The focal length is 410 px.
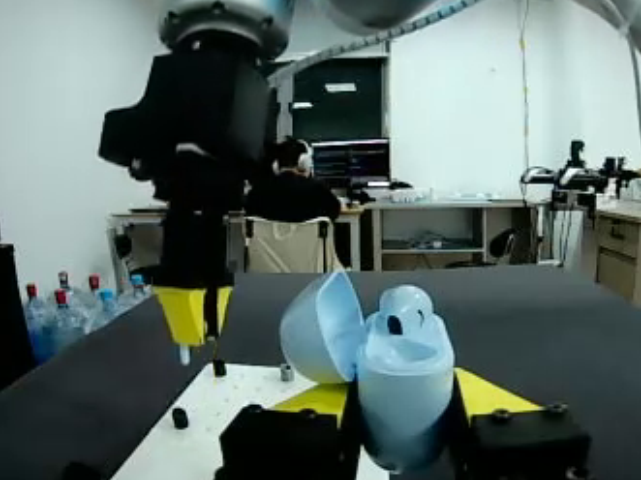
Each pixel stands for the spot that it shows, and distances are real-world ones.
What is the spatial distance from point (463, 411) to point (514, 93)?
303.0 cm

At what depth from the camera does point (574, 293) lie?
485 millimetres

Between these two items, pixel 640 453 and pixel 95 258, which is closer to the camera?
pixel 640 453

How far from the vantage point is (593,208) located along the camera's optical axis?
5.529 feet

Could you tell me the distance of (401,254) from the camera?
2514 millimetres

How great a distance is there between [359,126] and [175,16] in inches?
112.36

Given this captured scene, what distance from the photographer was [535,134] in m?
2.565

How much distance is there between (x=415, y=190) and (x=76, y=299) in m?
1.938

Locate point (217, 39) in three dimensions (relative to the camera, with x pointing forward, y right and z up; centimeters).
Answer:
(23.2, -7.0, 12.4)

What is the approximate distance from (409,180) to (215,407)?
2.661m

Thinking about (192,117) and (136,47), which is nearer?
(192,117)

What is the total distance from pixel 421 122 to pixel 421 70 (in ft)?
1.308

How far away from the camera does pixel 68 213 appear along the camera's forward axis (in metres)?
2.091

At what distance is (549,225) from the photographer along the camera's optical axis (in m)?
2.175

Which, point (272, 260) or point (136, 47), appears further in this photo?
point (136, 47)

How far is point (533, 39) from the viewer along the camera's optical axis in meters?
2.476

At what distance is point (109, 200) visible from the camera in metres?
2.482

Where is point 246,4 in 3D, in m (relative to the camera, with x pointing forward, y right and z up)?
(0.217, -0.051, 0.140)

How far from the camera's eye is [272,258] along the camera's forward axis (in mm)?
1875

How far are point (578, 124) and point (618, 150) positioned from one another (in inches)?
14.55

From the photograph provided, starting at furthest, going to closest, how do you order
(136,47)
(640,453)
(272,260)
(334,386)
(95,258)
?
1. (136,47)
2. (95,258)
3. (272,260)
4. (640,453)
5. (334,386)

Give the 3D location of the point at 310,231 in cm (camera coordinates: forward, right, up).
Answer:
(181.1, -4.3, 3.8)

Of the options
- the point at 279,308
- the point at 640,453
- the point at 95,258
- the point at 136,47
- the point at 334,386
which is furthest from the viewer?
the point at 136,47
